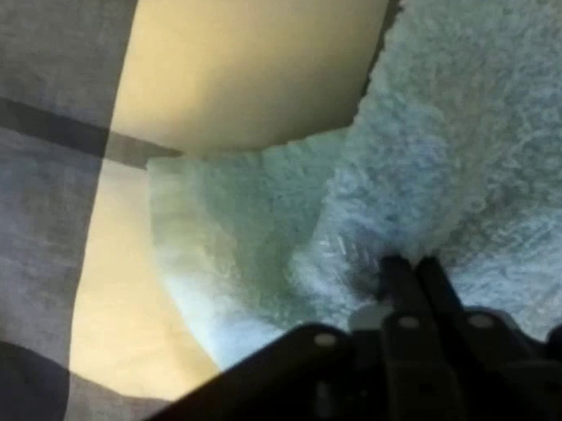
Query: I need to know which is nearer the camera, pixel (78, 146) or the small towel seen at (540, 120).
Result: The small towel seen at (540, 120)
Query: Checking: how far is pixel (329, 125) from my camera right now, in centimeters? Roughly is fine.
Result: ~18 cm
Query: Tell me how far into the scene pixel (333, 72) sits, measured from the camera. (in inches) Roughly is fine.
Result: ~7 in
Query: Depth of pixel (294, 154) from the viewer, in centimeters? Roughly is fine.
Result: ~18 cm
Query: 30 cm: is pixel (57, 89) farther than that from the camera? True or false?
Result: False
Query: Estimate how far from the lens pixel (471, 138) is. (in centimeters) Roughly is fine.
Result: ~15 cm
